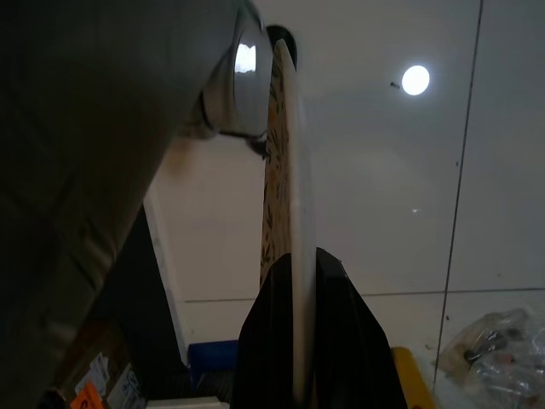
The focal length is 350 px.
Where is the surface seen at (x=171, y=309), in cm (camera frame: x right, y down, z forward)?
(-20.8, 22.8, 71.5)

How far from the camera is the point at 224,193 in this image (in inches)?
24.63

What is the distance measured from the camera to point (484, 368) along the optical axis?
0.70m

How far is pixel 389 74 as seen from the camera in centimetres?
54.4

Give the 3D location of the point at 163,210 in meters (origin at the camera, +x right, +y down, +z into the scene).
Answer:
(-0.201, 0.021, 0.641)

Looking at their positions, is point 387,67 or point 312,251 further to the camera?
point 387,67

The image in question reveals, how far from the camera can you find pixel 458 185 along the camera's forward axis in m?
0.61

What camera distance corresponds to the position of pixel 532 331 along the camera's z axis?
2.221 ft

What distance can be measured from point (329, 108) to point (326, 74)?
5.2cm

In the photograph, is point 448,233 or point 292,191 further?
point 448,233

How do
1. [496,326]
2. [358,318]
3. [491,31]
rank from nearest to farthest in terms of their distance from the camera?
[358,318] < [491,31] < [496,326]

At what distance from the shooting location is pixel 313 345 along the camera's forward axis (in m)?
0.07

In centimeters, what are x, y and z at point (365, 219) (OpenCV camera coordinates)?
(17.1, 3.6, 62.7)

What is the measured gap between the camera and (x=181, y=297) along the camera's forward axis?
2.306 ft

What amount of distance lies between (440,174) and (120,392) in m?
0.77

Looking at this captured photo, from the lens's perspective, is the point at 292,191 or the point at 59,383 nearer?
the point at 292,191

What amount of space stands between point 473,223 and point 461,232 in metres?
0.03

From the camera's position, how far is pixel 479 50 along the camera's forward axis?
0.53 metres

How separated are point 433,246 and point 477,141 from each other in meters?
0.20

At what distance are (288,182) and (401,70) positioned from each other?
53.5cm

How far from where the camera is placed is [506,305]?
0.67 m

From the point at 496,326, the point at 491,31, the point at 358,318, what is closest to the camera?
the point at 358,318

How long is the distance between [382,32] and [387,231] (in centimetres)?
33.4
